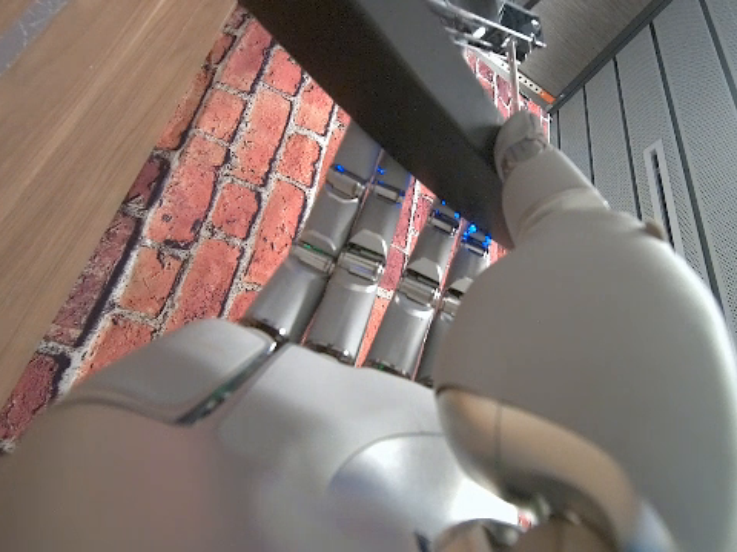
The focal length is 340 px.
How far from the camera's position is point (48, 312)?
1.489ft

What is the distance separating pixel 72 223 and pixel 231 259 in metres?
0.17

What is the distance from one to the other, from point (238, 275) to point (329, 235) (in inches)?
18.52

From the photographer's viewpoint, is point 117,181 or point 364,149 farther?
point 117,181

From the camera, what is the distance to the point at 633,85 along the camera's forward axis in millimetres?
1509

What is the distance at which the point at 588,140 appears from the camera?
5.493 ft

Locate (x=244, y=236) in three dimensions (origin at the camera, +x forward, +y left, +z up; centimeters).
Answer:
(57.4, 18.9, 5.6)

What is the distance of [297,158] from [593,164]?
5.273ft

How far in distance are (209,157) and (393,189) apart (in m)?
0.56

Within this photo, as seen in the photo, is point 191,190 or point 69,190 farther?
point 191,190

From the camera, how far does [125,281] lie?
20.21 inches

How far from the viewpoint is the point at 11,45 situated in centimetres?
30.1

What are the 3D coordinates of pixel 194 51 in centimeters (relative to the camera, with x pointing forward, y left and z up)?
(60.7, 27.4, 33.4)

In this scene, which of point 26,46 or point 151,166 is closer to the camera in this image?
point 26,46

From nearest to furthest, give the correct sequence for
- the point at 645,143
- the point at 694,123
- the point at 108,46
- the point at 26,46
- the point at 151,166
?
the point at 26,46, the point at 108,46, the point at 151,166, the point at 694,123, the point at 645,143

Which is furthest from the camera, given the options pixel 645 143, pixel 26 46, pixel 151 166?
pixel 645 143

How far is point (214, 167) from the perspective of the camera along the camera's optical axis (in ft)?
1.95

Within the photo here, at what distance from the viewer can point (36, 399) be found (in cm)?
44.3

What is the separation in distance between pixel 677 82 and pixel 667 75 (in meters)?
0.07

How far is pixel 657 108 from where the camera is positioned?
53.59 inches

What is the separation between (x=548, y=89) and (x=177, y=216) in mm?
2178

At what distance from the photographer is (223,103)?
0.63 metres

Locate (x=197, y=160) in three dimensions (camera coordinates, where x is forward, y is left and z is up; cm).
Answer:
(58.8, 26.3, 16.8)
